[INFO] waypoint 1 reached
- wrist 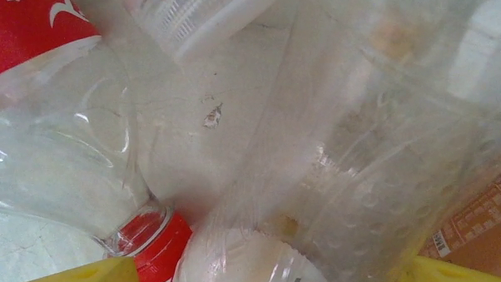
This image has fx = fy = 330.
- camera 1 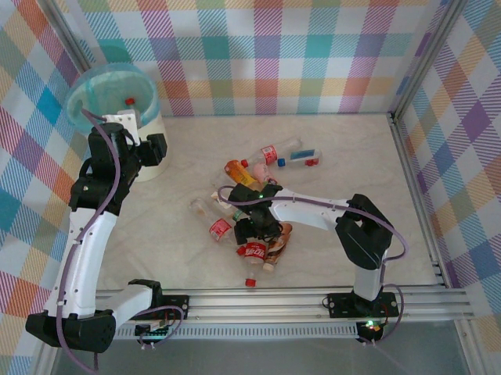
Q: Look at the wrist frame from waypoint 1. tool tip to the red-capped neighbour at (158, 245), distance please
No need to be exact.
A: 5cm
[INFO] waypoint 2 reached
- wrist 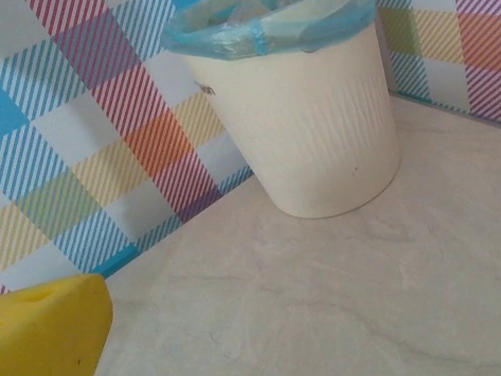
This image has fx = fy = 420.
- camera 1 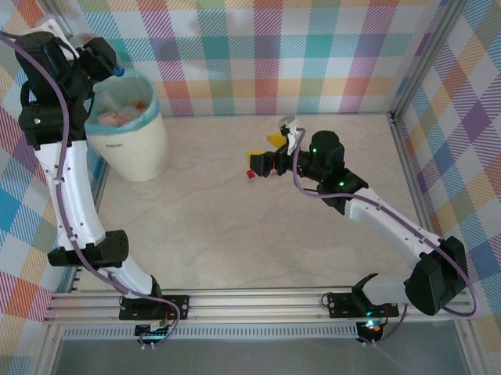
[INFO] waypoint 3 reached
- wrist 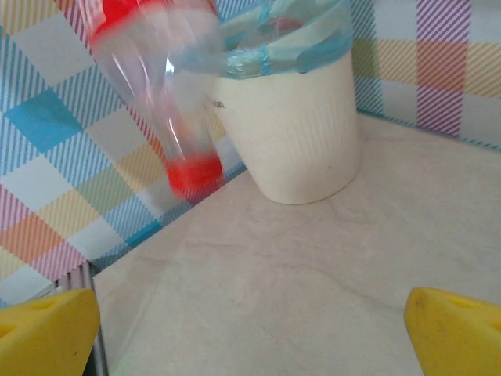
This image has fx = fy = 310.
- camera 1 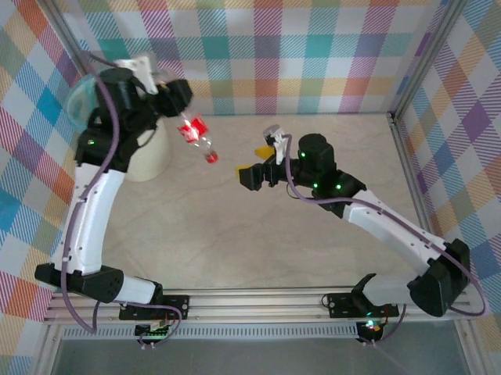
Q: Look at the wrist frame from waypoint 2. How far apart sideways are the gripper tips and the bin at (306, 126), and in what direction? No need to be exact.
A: left 1cm
